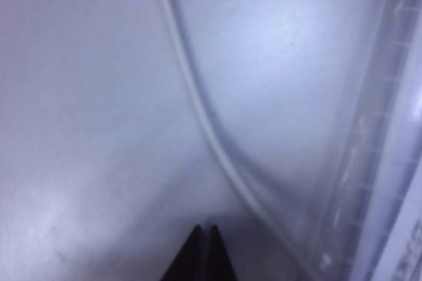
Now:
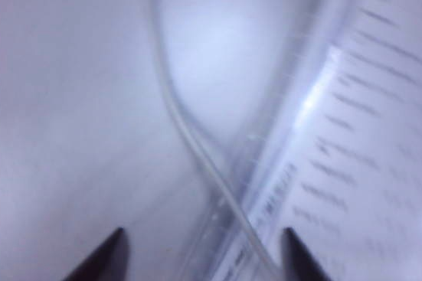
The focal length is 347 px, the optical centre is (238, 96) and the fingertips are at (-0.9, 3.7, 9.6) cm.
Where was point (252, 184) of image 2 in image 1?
[358, 259]
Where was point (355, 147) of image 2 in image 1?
out of view
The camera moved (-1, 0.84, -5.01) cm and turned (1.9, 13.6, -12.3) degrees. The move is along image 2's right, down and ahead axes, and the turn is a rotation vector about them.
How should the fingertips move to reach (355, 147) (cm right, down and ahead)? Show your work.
In image 1: out of view, so can't triangulate
Depth ≈ 15.6 cm
Right of the camera = (x - centre x) · depth / focal length = (355 - 238) · 15.6 / 347 = 5.3 cm
Down from the camera = (y - centre y) · depth / focal length = (147 - 96) · 15.6 / 347 = 2.3 cm
From the fingertips = (right, down, depth) - fingertips = (5.3, 2.3, 15.6) - (-0.9, 3.7, 9.6) = (6.2, -1.4, 6.0) cm
Would the fingertips close on that exact spot? no
